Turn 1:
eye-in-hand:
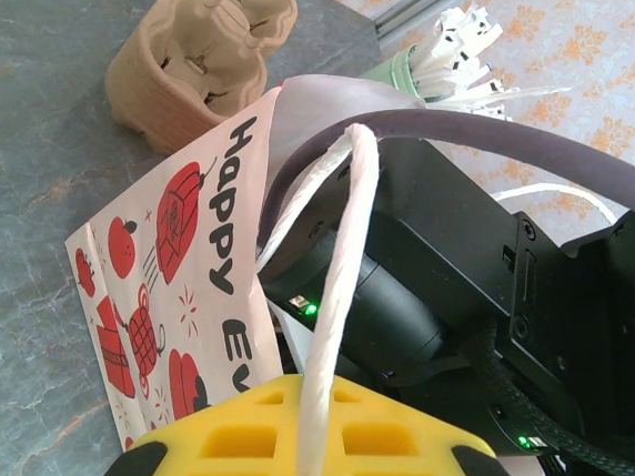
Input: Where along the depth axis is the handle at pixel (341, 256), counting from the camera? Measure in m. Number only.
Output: 0.077
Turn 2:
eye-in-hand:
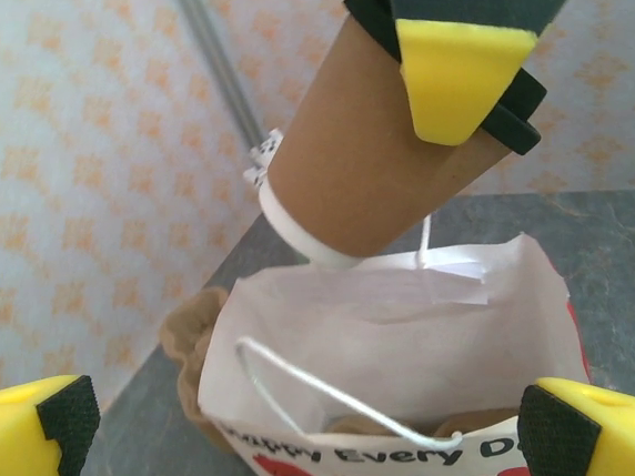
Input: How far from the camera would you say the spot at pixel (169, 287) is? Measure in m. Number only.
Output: 0.775
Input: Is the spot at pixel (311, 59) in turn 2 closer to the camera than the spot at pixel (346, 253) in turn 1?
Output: no
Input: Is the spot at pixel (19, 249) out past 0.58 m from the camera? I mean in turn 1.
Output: no
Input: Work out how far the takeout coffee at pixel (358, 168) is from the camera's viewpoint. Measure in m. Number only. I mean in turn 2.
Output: 0.159
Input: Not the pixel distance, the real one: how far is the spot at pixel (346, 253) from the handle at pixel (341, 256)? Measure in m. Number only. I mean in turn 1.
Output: 0.001
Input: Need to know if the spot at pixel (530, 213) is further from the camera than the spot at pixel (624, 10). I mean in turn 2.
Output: yes
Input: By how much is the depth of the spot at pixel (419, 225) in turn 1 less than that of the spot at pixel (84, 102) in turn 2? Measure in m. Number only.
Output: 0.525
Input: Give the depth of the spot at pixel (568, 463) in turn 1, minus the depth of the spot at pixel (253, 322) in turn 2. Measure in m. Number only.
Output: -0.220
